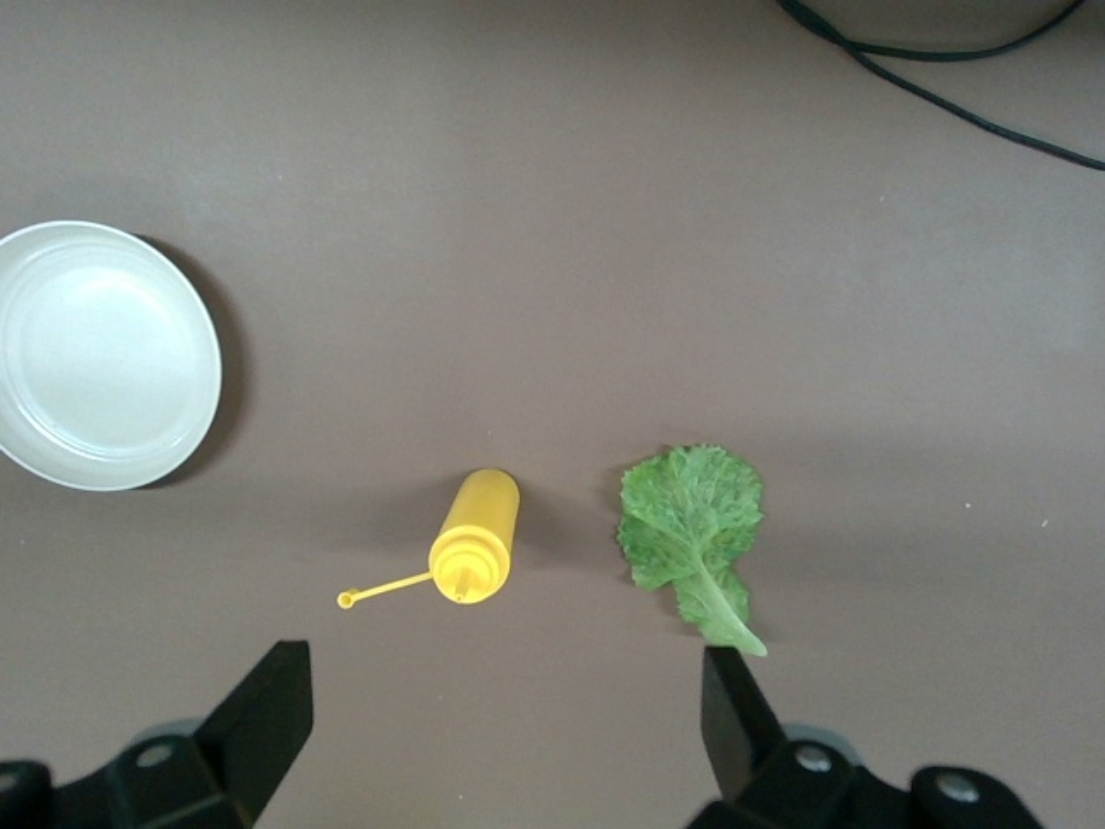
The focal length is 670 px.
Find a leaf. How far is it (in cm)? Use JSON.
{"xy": [693, 517], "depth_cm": 50.4}
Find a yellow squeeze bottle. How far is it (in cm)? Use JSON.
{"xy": [470, 553], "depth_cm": 37.5}
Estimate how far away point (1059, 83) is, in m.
0.465
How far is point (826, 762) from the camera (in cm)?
10.2
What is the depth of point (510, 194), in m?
0.486
